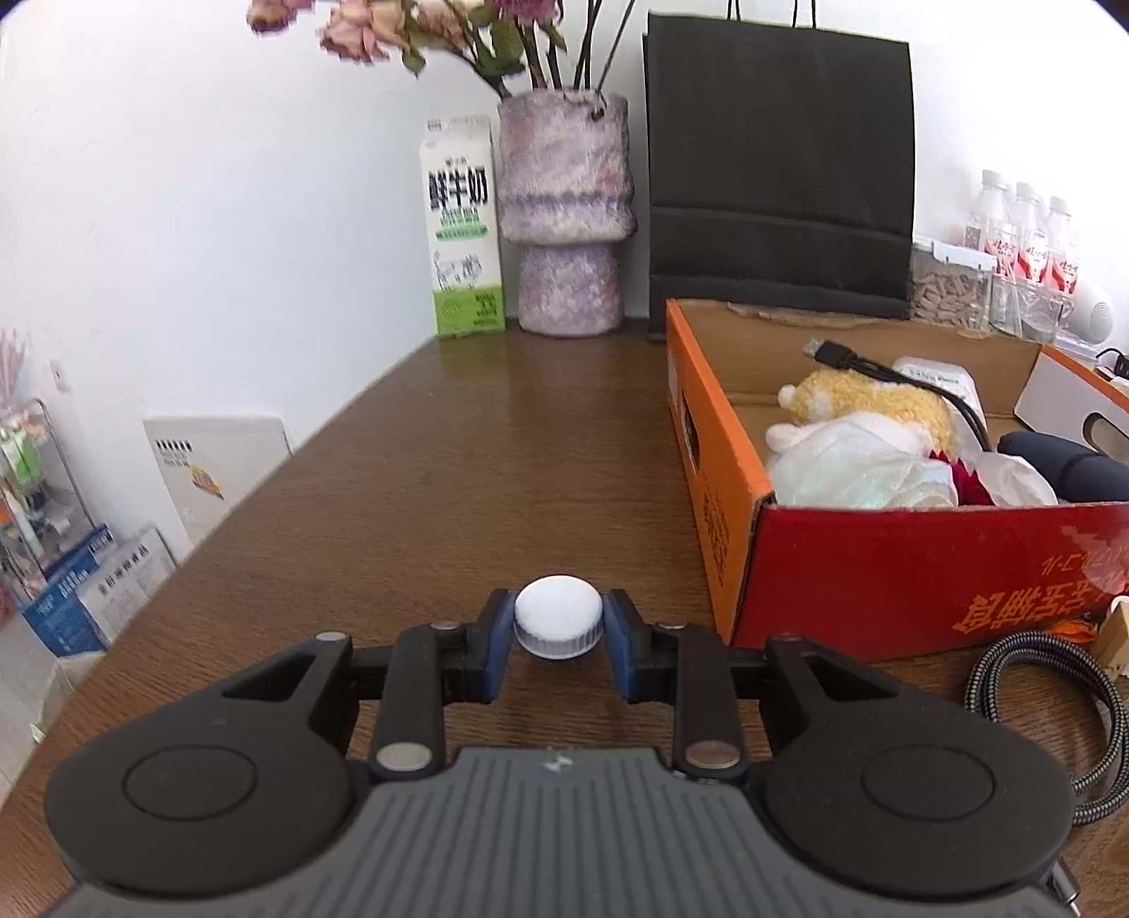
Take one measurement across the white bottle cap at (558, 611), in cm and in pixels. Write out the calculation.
Actual span ≈ 2.4 cm
Endpoints: (558, 575), (558, 659)
Span in pixels = 659 - 575 = 84 px
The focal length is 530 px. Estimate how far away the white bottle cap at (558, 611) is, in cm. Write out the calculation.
Distance = focal length × actual span / span in pixels = 530 × 2.4 / 84 = 15.1 cm
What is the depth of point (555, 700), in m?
0.161
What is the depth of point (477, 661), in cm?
9.7
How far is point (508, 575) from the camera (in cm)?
21.6
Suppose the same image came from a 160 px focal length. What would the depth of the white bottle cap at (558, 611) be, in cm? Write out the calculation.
Distance = focal length × actual span / span in pixels = 160 × 2.4 / 84 = 4.6 cm
